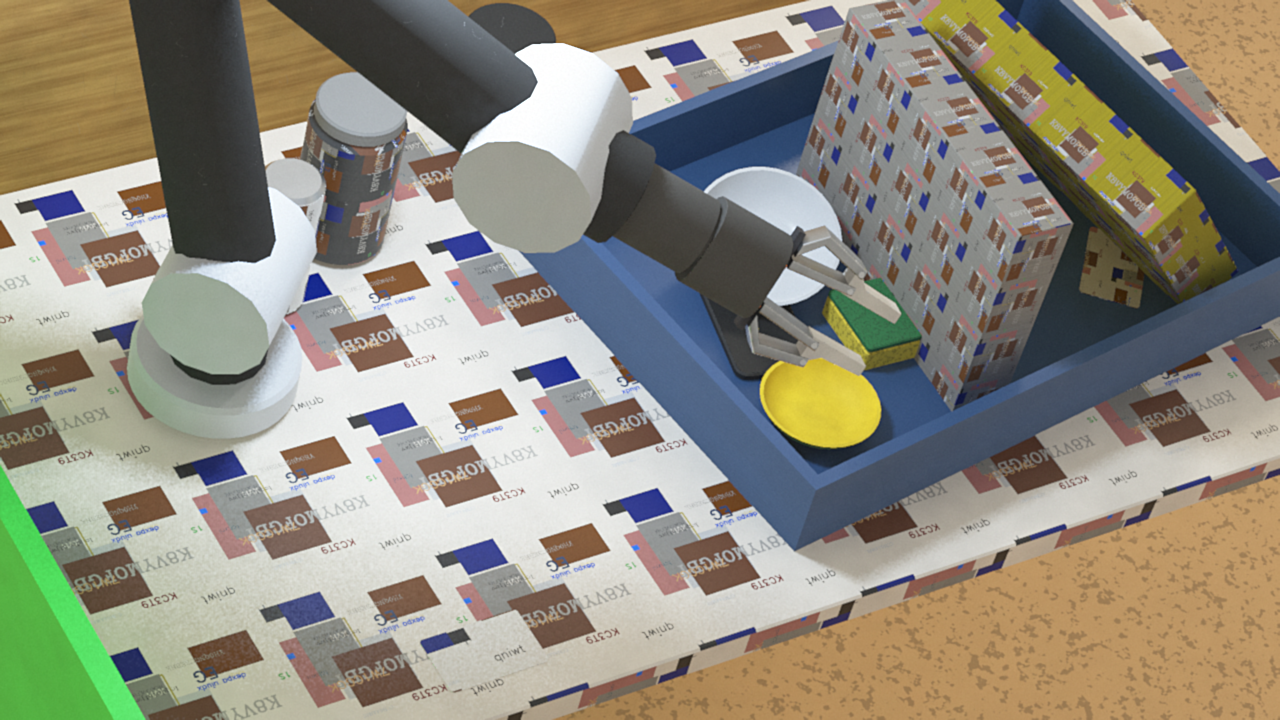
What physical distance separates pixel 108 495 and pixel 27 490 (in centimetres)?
6.2

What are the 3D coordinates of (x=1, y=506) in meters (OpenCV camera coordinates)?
(-0.453, 0.104, 2.694)

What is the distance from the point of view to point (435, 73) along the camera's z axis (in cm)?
266.4

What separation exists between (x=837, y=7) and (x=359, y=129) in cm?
63.1

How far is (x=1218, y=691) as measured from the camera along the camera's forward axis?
4039 mm

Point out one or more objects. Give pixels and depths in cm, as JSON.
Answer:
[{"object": "box", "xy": [933, 199], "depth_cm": 310.6}, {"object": "bowl", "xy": [820, 404], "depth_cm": 312.4}]

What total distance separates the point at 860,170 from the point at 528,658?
0.566 meters

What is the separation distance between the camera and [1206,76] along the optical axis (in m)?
4.741

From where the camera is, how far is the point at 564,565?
2958mm

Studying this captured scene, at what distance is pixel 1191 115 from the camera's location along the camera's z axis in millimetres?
3366

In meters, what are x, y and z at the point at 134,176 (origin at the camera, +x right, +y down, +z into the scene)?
(-0.420, -0.153, 3.155)

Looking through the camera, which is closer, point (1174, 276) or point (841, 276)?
point (841, 276)

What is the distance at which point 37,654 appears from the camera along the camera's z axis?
269.1cm

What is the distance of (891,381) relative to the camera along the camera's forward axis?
3165 millimetres

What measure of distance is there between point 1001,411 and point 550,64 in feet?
1.900

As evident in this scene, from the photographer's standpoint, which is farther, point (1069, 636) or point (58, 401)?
point (1069, 636)

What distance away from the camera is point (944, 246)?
10.194 ft
